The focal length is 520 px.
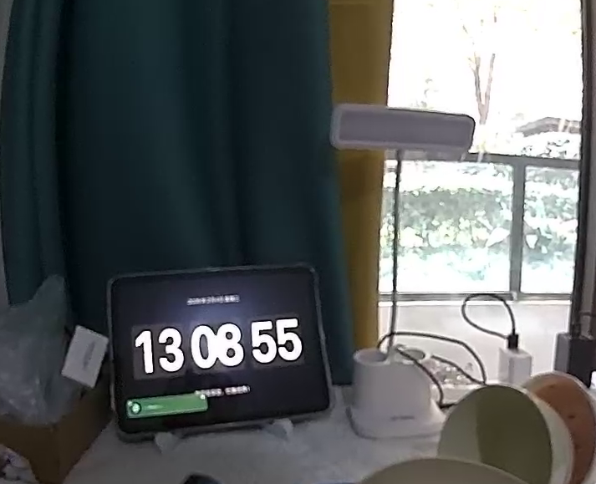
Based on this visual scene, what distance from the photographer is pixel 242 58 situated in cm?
56.3

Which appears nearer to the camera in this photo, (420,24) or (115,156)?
(115,156)

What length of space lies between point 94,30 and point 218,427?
489 millimetres

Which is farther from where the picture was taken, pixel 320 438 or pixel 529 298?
pixel 529 298

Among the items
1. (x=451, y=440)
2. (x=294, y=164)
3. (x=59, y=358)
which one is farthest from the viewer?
(x=294, y=164)

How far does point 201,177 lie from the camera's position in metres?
0.605

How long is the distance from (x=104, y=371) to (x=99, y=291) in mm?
138

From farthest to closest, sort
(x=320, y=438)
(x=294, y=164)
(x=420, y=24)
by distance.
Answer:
(x=420, y=24) > (x=294, y=164) > (x=320, y=438)

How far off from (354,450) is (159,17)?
53.6cm

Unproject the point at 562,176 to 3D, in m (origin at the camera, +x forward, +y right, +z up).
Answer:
(1.986, 1.106, 0.317)

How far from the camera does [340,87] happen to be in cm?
55.1

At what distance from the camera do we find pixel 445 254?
6.967 feet

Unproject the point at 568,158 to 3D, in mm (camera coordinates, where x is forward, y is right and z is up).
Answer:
(1966, 1127, 400)

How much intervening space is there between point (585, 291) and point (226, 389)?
547mm

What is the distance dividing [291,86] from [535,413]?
1.340 ft

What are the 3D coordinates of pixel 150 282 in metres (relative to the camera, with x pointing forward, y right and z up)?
(0.564, -0.168, -0.040)

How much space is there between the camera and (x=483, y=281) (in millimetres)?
2114

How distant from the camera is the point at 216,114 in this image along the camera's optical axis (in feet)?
1.921

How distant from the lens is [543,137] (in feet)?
6.457

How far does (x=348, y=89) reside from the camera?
21.83 inches

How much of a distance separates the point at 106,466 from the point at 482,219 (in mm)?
1922

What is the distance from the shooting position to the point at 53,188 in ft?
1.984

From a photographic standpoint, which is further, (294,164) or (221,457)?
(294,164)
